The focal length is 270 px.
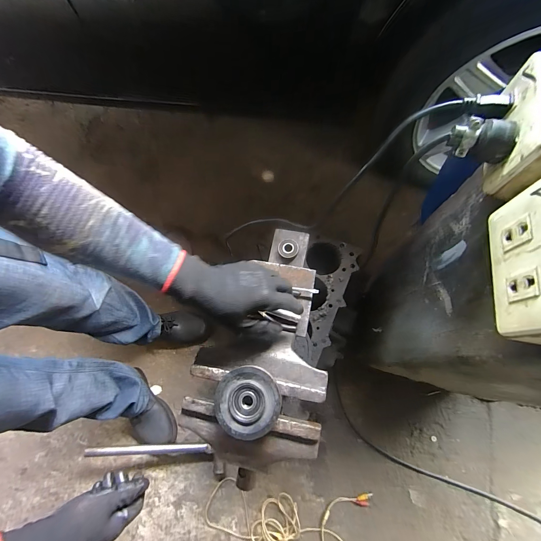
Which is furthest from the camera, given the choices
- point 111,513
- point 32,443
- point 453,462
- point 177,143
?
point 177,143

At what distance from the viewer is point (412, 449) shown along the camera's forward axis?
81.7cm

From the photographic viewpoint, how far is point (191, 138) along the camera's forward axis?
131.9 cm

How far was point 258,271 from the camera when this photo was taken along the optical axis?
0.378 metres

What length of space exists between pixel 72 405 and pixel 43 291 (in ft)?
1.003

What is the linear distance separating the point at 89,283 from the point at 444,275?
0.772 meters

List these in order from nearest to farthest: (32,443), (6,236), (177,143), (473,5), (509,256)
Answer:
(509,256) < (6,236) < (473,5) < (32,443) < (177,143)

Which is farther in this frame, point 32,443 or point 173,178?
point 173,178

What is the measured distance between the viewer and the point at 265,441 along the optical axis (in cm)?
37.0

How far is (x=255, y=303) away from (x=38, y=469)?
1.072m

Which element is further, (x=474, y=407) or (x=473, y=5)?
(x=474, y=407)

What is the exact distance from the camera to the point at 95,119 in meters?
1.460

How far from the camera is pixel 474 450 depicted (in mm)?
808

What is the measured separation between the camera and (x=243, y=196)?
122.4cm

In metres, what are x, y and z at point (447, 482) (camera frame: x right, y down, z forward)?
(0.523, 0.624, 0.784)

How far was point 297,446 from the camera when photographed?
14.33 inches

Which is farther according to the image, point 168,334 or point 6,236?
point 168,334

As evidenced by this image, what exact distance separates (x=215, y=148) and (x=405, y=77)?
860mm

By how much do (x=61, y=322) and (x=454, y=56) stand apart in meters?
1.143

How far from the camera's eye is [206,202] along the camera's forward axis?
1269 millimetres

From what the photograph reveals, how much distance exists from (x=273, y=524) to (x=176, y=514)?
0.293 m

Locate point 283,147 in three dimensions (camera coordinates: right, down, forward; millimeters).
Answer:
(66, -613, 1328)

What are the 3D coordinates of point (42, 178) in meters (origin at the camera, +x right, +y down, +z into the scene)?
(-0.219, -0.088, 0.256)
